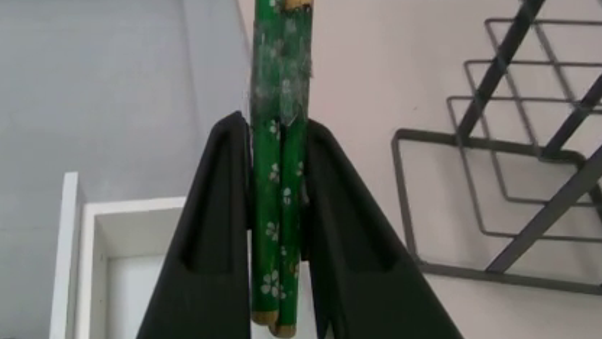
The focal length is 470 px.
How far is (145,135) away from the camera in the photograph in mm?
1298

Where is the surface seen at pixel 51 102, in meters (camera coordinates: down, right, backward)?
(-0.200, -0.749, -1.313)

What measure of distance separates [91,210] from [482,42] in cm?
51.9

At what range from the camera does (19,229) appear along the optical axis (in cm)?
107.3

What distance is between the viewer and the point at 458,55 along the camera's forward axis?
50.2 centimetres

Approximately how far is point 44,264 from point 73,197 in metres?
0.580

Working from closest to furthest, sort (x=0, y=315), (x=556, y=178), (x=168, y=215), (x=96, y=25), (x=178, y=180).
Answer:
1. (x=556, y=178)
2. (x=168, y=215)
3. (x=0, y=315)
4. (x=178, y=180)
5. (x=96, y=25)

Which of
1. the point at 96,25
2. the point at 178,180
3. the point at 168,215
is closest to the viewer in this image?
the point at 168,215

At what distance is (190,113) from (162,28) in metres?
0.419

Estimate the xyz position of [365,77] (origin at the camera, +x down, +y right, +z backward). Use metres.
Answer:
(-0.086, 0.058, -0.447)

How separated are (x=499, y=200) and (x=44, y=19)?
1642 mm

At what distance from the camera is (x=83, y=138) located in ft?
4.120

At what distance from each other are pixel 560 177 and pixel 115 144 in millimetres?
1122

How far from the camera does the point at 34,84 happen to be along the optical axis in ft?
4.391

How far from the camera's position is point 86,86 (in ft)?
4.487

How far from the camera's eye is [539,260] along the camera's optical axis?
0.356 meters

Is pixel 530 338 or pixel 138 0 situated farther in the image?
pixel 138 0

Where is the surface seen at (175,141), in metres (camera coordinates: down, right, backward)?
(-0.080, -0.359, -1.301)

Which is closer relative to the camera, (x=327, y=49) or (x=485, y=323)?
(x=485, y=323)

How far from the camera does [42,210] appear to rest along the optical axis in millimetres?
1110

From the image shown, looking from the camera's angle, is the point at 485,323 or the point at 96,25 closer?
the point at 485,323

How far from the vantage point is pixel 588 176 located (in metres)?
0.243

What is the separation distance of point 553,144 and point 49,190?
112.8cm
